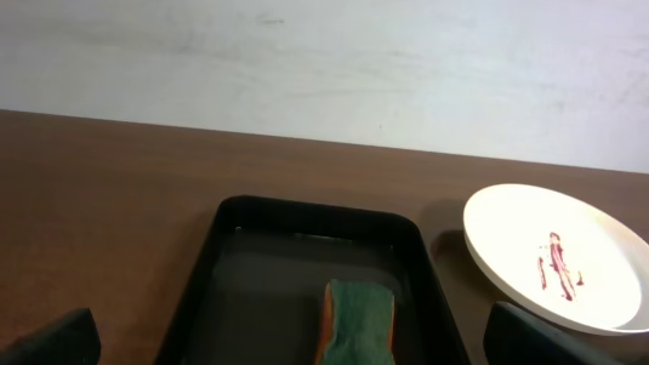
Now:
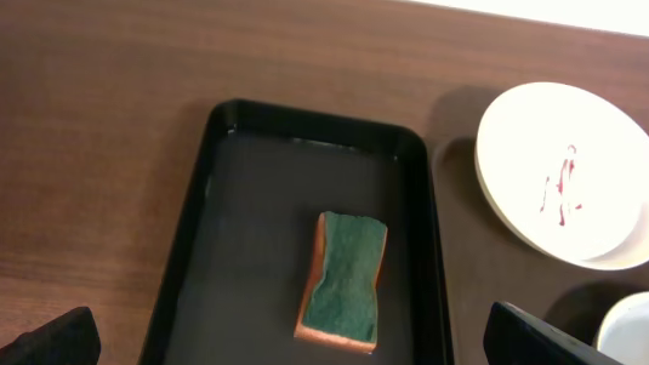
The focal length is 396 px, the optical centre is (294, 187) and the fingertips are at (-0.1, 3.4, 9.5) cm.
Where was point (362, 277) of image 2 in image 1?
[374, 334]
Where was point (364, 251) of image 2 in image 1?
[373, 312]
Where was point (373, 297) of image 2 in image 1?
[389, 355]
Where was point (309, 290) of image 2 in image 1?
[321, 351]
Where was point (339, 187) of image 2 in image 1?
[341, 271]
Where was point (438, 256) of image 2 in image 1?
[450, 319]
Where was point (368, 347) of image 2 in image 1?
out of view
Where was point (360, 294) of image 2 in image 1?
[375, 349]
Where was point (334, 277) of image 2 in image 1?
[345, 335]
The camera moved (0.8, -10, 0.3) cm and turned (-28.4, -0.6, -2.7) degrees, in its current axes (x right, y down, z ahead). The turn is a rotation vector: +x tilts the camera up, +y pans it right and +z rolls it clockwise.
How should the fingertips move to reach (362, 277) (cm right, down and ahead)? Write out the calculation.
Same point in image 1: (374, 334)
Lens distortion: small
Without the rotation = (374, 334) rotated by (28.4, 0.6, 2.7) degrees = (372, 135)
Shift in y = 135 − 277 = -142 px
Pixels from centre = 135 − 187 = -52 px
Depth = (focal length × move down − pixels from centre × move ahead) ÷ shift = (396 × (-10) − (-52) × 0.3) ÷ (-142) = (-3960 − (-15.6)) ÷ (-142) = -3944.4 ÷ (-142) = 27.8 cm
Right of the camera = (x − centre x) × depth ÷ focal length = (362 − 294) × 27.8 ÷ 396 = 4.8 cm
Down from the camera = (y − centre y) × depth ÷ focal length = (277 − 187) × 27.8 ÷ 396 = 6.3 cm
From the fingertips = (right, down, depth) − fingertips = (4.8, 6.3, 27.8) − (-0.1, 3.4, 9.5) = (4.9, 2.9, 18.3) cm
Is that point where the fingertips would close? no
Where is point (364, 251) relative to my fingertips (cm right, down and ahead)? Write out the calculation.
Same point in image 1: (373, 312)
Lens distortion: small
Without the rotation = (373, 312) rotated by (28.4, 0.6, 2.7) degrees = (374, 115)
Shift in y = 115 − 251 = -136 px
Pixels from centre = 115 − 187 = -72 px
Depth = (focal length × move down − pixels from centre × move ahead) ÷ shift = (396 × (-10) − (-72) × 0.3) ÷ (-136) = (-3960 − (-21.6)) ÷ (-136) = -3938.4 ÷ (-136) = 29.0 cm
Right of the camera = (x − centre x) × depth ÷ focal length = (364 − 294) × 29.0 ÷ 396 = 5.1 cm
Down from the camera = (y − centre y) × depth ÷ focal length = (251 − 187) × 29.0 ÷ 396 = 4.7 cm
From the fingertips = (right, down, depth) − fingertips = (5.1, 4.7, 29.0) − (-0.1, 3.4, 9.5) = (5.2, 1.3, 19.5) cm
Is that point where the fingertips would close? no
